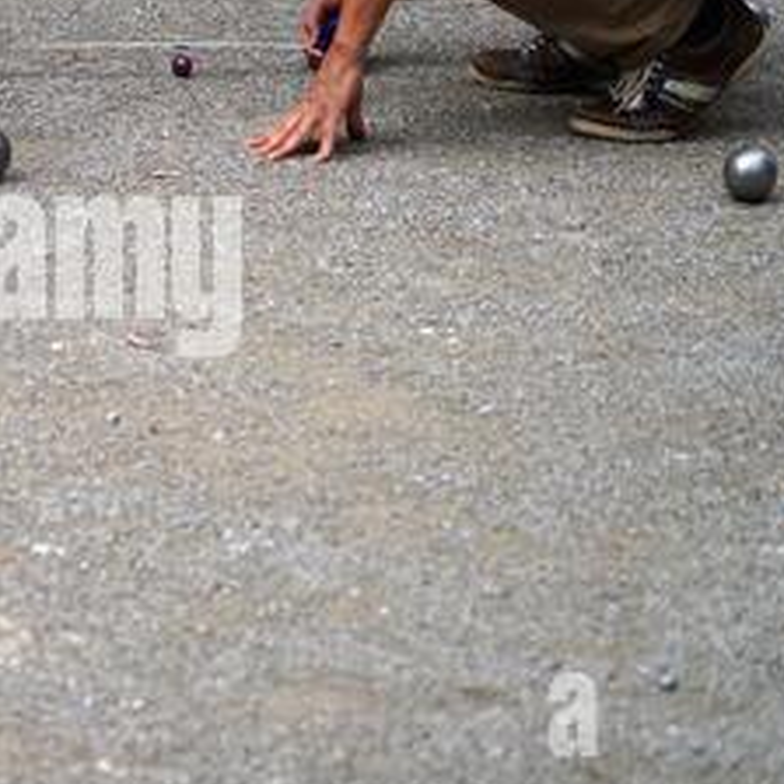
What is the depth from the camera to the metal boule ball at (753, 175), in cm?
550.8
